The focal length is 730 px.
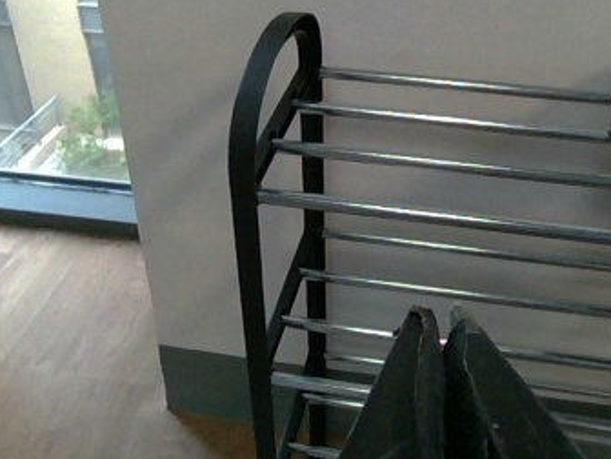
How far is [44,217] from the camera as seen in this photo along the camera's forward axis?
120.5 centimetres

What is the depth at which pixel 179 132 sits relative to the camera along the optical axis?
2.081ft

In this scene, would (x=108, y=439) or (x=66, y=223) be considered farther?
(x=66, y=223)

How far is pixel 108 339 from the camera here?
1.011 metres

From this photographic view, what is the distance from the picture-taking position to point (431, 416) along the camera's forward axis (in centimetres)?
7.7

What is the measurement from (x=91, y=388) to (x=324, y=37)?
23.52 inches

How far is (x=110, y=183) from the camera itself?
1258 mm

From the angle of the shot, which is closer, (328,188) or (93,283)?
(328,188)

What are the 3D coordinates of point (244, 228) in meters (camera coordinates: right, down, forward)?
(-0.034, -0.001, 0.421)

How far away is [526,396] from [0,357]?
101.8 cm

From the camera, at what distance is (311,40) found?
505 millimetres

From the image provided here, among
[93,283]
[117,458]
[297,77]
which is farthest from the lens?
[93,283]

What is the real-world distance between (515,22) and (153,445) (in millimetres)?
632

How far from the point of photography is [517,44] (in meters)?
0.513

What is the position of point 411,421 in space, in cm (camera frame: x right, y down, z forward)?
(1.1, 2.0, 7.5)

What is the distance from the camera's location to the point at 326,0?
529mm

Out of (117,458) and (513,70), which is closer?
(513,70)

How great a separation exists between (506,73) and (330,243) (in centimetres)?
23.0

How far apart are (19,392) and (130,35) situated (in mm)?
550

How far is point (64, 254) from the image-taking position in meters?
1.158

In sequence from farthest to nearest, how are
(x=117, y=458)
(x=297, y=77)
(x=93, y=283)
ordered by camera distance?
(x=93, y=283) → (x=117, y=458) → (x=297, y=77)

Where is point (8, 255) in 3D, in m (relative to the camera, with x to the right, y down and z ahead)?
(-0.453, 0.038, 1.158)
